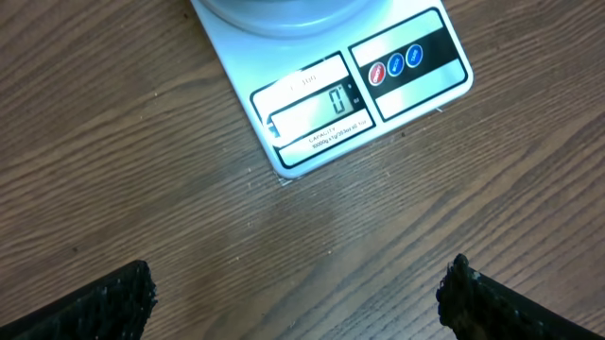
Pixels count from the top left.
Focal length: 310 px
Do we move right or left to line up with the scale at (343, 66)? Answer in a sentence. With the gripper as reference, the scale at (343, 66) sits to the right.
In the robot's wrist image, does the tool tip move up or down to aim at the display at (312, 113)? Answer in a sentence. For the jaws to point directly at the display at (312, 113), the camera frame direction is up.
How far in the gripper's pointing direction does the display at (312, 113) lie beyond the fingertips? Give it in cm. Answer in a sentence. Counting only the direction the gripper points, the display at (312, 113) is ahead of the jaw tips by 12.8 cm.
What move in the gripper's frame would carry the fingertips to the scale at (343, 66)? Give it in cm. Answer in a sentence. The fingertips will meet the scale at (343, 66) after a gripper-frame move of 2.7 cm right, 4.5 cm up and 14.3 cm forward.
